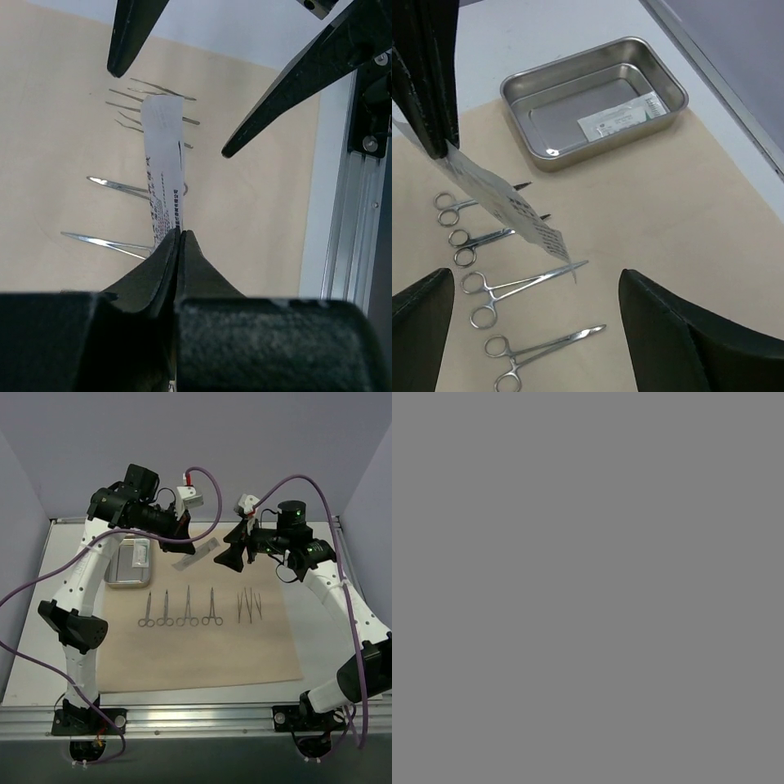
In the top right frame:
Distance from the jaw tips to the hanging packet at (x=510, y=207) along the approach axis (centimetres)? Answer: 1.2
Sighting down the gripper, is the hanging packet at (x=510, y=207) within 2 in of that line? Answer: Yep
